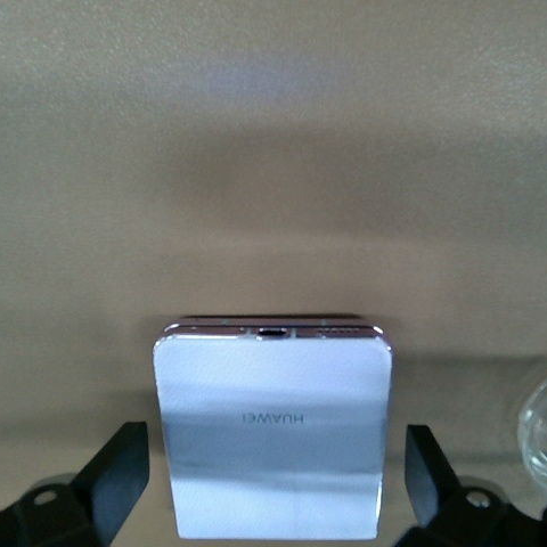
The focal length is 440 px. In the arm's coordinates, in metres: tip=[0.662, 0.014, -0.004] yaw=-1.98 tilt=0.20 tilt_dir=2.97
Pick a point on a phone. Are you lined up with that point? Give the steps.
Phone: pixel (274, 401)
Where the gripper would land: (281, 435)
Error right in the image ~ -0.002 m
Error up in the image ~ 0.025 m
Image right, in the arm's axes = (cos(yaw), sin(yaw)) = (cos(-1.98), sin(-1.98)) = (-0.398, -0.917)
Image up, in the arm's axes = (-sin(yaw), cos(yaw)) = (0.917, -0.398)
Move = error right * image right + error up * image up = -0.002 * (-0.398, -0.917) + 0.025 * (0.917, -0.398) = (0.024, -0.008) m
Goal = tip + move = (0.662, 0.014) + (0.024, -0.008) = (0.686, 0.006) m
Length of the move = sqrt(0.024**2 + (-0.008)**2) = 0.025 m
Lined up (within 0.02 m)? 0.025 >= 0.02, so no
